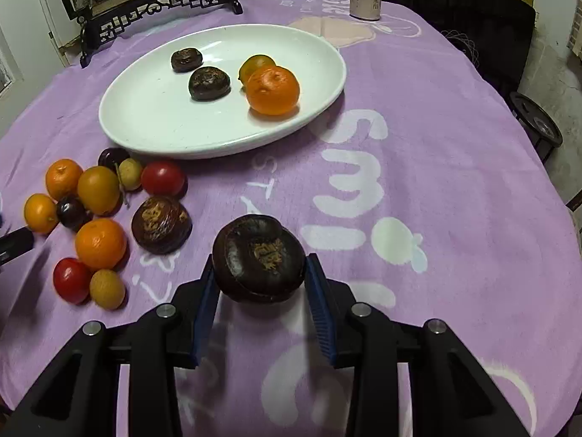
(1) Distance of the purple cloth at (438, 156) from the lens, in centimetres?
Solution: That's 18.2 centimetres.
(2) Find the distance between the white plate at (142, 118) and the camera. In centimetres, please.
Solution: Maybe 23.7 centimetres.
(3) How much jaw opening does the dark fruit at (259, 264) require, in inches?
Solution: Best guess: 1.5 inches.
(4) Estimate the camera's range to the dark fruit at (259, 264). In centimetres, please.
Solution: 10.1 centimetres or so.
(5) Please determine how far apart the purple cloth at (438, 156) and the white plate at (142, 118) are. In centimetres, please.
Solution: It comes to 28.1 centimetres.
